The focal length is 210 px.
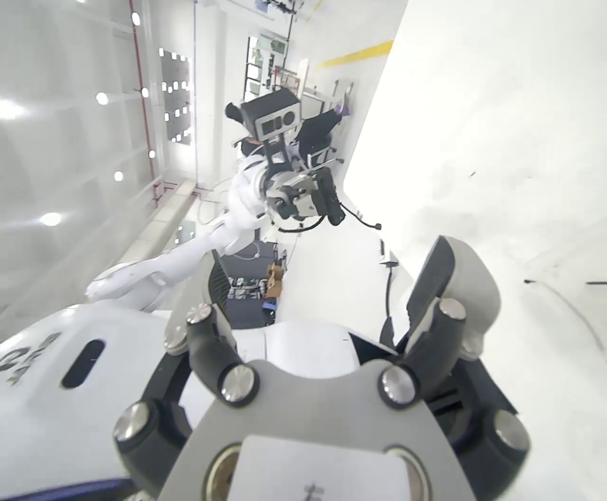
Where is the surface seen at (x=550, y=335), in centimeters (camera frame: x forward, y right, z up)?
(22.8, 24.7, -11.0)

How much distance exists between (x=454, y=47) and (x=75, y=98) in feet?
19.671

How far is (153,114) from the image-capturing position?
5255 mm

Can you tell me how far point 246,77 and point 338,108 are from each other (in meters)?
4.251

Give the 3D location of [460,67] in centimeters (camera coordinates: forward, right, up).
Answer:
(37.6, 24.7, 29.7)

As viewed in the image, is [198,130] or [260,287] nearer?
[260,287]

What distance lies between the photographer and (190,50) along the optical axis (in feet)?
16.995

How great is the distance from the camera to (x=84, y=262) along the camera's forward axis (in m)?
4.089

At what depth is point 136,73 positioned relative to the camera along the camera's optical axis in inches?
191.24

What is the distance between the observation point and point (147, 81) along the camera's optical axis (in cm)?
507.2

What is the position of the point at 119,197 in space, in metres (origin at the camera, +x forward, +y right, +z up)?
(4.759, -4.550, 0.827)

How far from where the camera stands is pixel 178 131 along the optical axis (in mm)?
5712

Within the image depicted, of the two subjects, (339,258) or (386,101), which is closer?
(386,101)

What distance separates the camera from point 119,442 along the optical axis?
0.056m

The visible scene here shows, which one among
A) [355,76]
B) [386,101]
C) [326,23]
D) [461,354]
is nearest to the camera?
[461,354]

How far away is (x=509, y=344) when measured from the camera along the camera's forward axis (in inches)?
10.27

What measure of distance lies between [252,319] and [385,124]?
4.391m

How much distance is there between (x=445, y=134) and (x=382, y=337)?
0.852m

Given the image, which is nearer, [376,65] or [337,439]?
[337,439]

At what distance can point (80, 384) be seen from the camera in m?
0.287

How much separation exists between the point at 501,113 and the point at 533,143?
72mm

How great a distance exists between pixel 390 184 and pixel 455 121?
0.184m

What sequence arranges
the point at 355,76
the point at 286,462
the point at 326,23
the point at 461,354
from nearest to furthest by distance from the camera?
the point at 286,462
the point at 461,354
the point at 355,76
the point at 326,23
